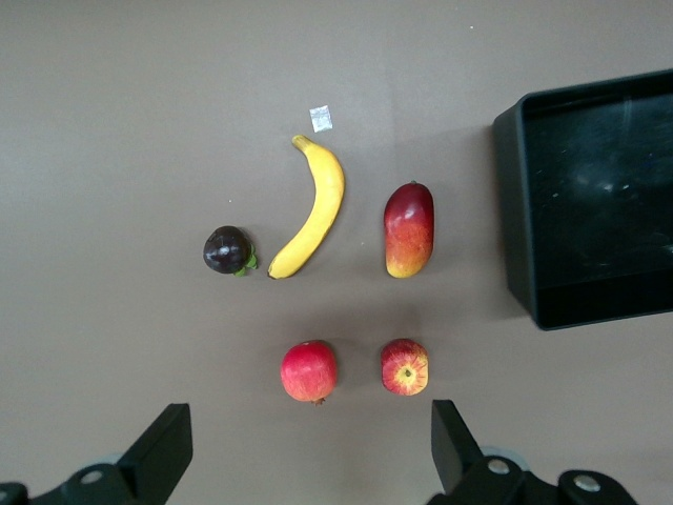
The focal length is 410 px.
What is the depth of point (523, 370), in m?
0.583
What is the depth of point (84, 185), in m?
0.558
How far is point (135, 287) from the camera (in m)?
0.586
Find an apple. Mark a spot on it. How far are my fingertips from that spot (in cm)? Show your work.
Where the fingertips would meet: pixel (314, 411), depth ≈ 16.4 cm
Apple: pixel (405, 366), depth ≈ 52.6 cm
Forward = object depth - fingertip depth = 52.6 - 16.4 = 36.2 cm
Right of the fingertips ≈ 9.5 cm
Down from the fingertips ≈ 7.9 cm
Total distance = √(forward² + right² + down²) = √(36.2² + 9.5² + 7.9²) = 38.3 cm
